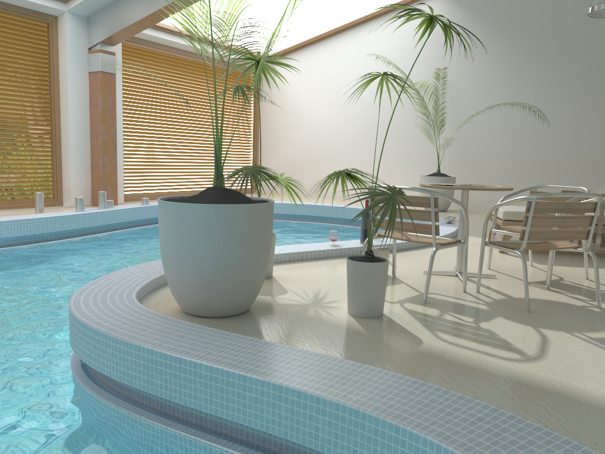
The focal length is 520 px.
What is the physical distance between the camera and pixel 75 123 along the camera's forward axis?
8.46 meters

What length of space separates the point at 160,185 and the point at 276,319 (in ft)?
27.5

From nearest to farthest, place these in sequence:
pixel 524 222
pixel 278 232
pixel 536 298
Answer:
1. pixel 524 222
2. pixel 536 298
3. pixel 278 232

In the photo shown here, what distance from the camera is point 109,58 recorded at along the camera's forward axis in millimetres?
8517

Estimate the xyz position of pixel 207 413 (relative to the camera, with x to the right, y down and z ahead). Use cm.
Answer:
(-40, 79, 222)

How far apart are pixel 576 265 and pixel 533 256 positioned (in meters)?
0.46

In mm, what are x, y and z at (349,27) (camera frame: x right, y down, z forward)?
(1016, -4314, 11336)

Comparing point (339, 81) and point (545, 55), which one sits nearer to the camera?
point (545, 55)

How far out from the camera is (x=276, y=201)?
9.83 metres

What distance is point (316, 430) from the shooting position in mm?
1836

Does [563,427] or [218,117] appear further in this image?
[218,117]

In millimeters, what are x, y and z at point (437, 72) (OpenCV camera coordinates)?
(2709, -3100, 10512)

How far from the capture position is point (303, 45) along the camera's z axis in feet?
39.3

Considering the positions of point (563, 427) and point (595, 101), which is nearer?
point (563, 427)

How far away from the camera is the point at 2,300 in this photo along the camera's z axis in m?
4.05

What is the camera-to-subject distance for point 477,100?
33.3 feet

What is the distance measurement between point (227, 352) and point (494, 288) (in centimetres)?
235

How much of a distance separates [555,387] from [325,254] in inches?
110

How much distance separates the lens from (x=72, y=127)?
8.42 meters

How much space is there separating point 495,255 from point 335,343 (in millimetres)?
3197

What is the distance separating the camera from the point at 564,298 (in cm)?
356

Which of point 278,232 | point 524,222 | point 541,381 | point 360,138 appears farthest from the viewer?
point 360,138

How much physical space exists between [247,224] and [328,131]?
373 inches
